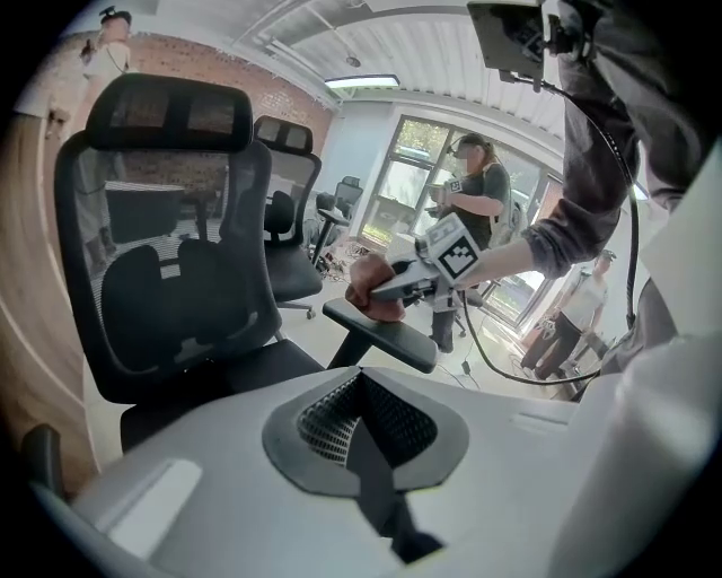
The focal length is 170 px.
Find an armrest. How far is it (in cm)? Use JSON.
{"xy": [397, 340], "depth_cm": 29.8}
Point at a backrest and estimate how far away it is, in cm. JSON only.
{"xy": [297, 167], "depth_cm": 84.2}
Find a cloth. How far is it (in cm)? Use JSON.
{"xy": [372, 270], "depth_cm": 28.6}
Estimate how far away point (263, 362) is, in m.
0.383
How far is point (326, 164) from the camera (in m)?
3.013
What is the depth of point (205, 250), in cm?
28.3
